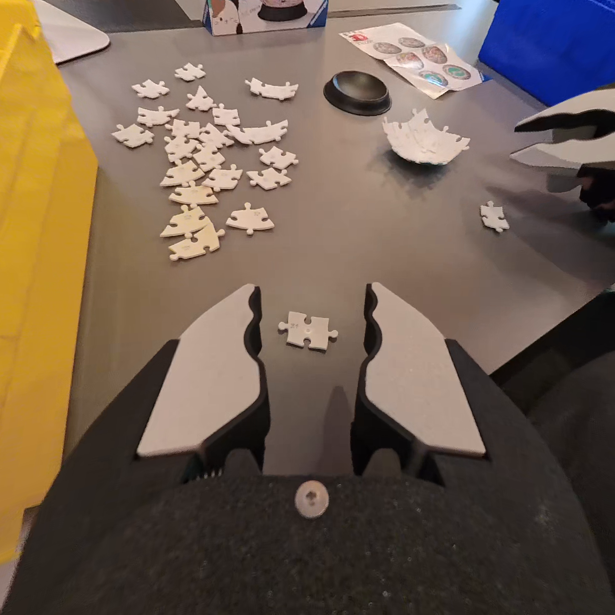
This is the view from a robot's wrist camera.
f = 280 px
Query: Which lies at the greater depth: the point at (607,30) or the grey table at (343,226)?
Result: the point at (607,30)
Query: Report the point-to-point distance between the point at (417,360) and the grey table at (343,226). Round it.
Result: 19 cm
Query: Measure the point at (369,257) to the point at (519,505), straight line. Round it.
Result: 21 cm
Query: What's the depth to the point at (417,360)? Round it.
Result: 8 cm
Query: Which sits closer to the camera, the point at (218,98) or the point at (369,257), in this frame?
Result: the point at (369,257)
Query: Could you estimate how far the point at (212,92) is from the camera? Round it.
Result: 33 cm
